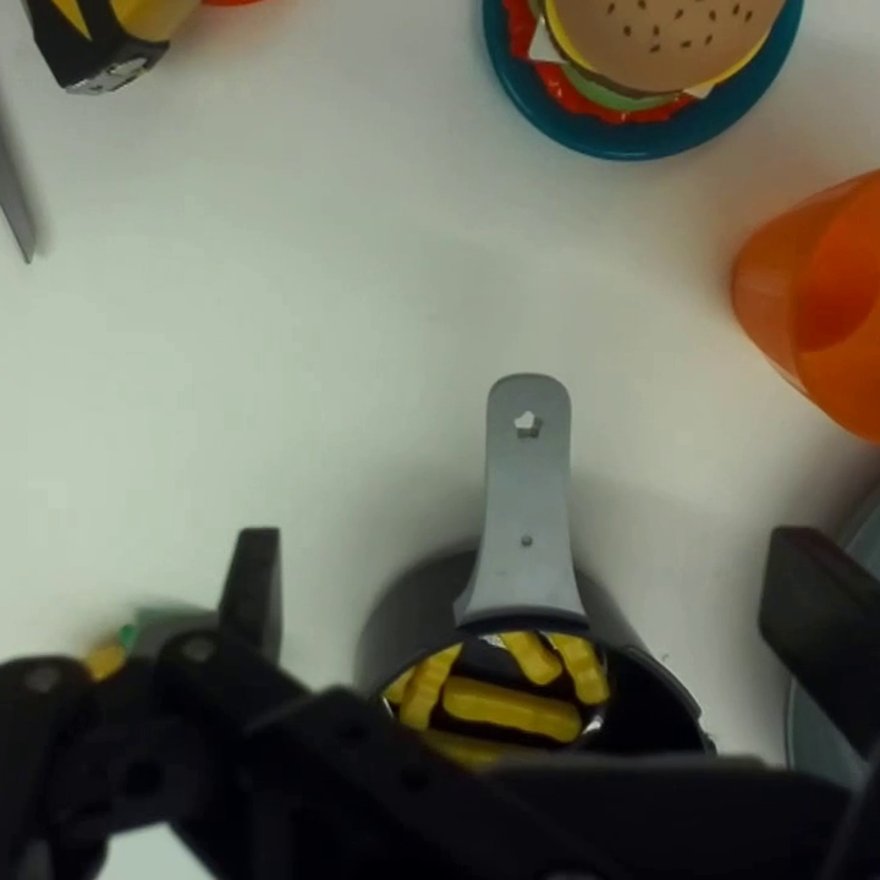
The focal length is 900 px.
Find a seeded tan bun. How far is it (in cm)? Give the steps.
Location: (659, 47)
Endpoints: (557, 47), (757, 47)
Span in the image = 757 − 557 = 200 px
Physical span ≈ 5.3 cm
Depth = focal length × physical span / span in the image = 900 × 5.3 / 200 = 23.9 cm
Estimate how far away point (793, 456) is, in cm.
32.7
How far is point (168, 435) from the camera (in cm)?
33.7
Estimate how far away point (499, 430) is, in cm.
25.9
